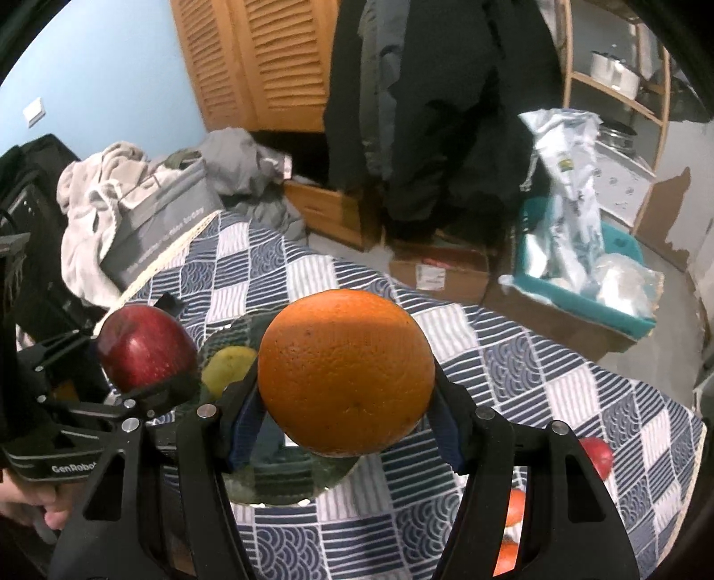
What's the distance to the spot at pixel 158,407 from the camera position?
115 millimeters.
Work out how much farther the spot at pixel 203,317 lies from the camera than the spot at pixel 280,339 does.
317 millimeters.
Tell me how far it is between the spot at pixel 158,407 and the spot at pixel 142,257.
514 millimeters.
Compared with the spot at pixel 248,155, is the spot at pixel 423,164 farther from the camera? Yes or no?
No.
